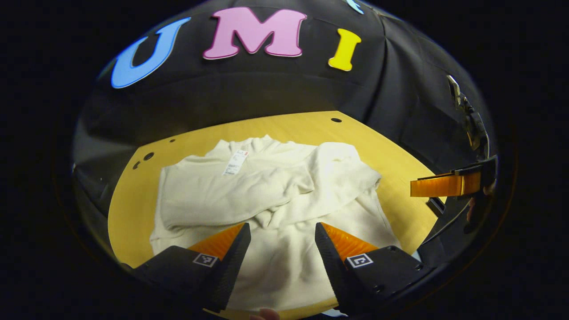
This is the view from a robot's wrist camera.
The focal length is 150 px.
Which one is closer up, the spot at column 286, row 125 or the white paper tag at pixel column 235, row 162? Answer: The white paper tag at pixel column 235, row 162
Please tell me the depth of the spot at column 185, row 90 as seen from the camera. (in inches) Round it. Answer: About 14 in
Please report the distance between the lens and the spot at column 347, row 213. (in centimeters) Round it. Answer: About 23 cm
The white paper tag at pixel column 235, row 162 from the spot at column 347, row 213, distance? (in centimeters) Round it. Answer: About 29 cm
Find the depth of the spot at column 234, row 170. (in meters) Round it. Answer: About 0.33 m
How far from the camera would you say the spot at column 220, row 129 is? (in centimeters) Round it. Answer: About 53 cm
